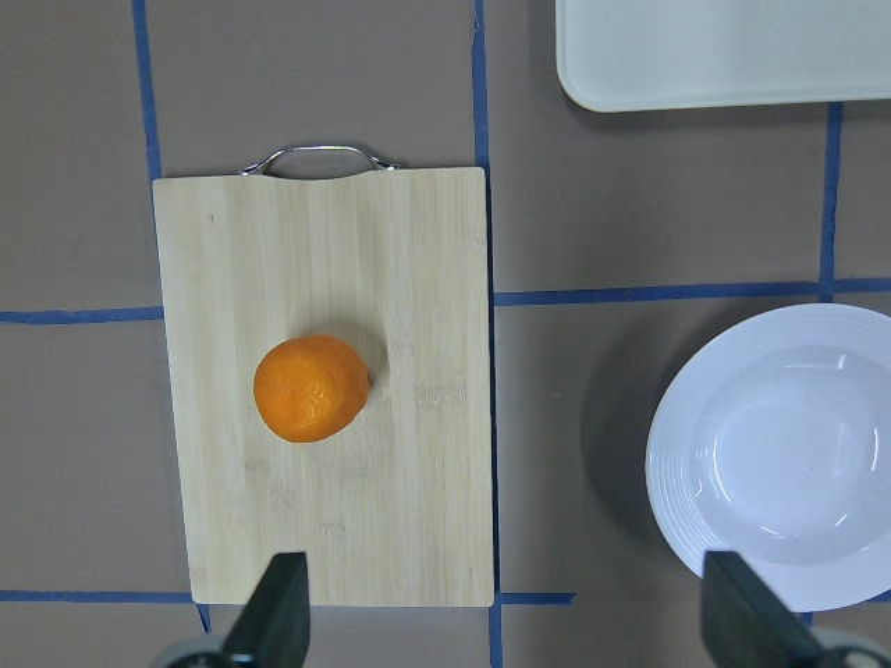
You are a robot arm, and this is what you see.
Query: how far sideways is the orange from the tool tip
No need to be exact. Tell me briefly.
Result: Estimate: 104 millimeters to the left.
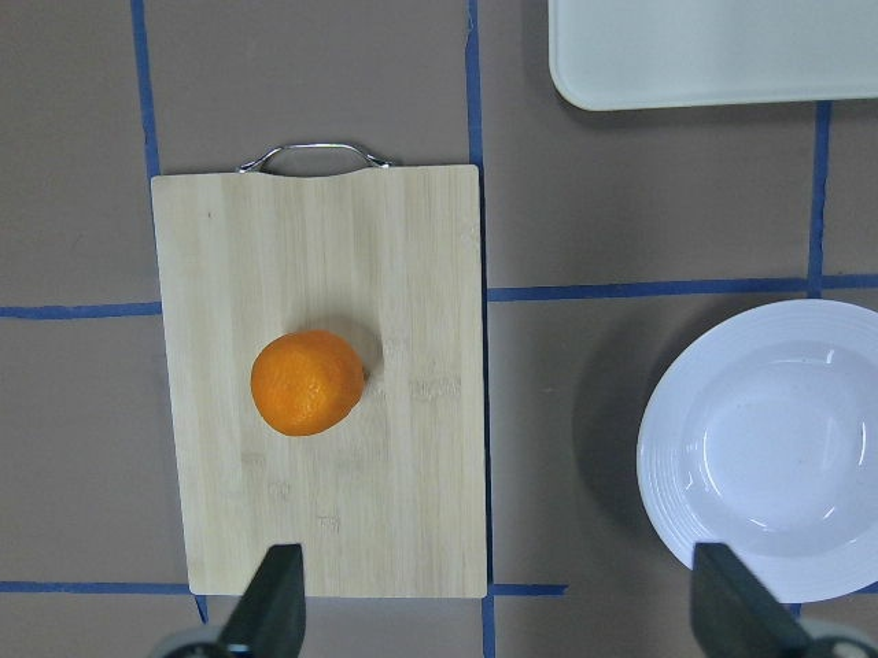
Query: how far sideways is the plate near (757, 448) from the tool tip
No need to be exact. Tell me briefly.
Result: Estimate: 221 millimeters to the right.
